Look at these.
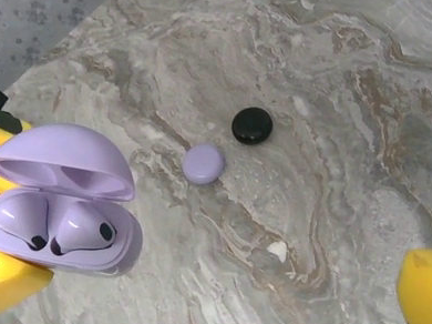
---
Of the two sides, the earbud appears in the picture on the left.
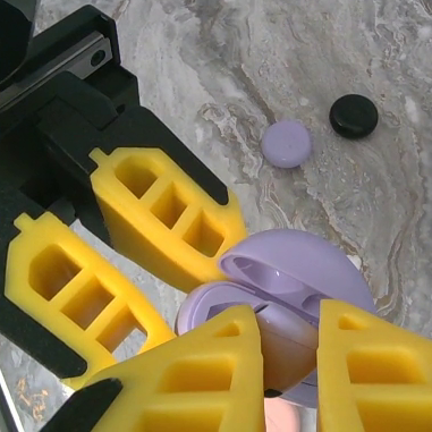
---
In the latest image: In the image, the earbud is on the right.
